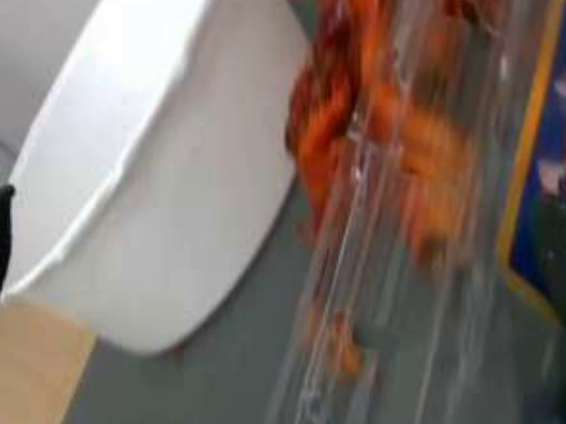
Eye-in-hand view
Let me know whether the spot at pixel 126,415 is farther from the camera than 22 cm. yep
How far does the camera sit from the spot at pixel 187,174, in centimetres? 28.5 cm
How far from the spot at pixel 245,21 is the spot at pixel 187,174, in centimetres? 6.3 cm
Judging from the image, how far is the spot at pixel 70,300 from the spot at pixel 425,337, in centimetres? 16.8 cm
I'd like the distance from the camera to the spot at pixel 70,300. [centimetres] 29.9 cm
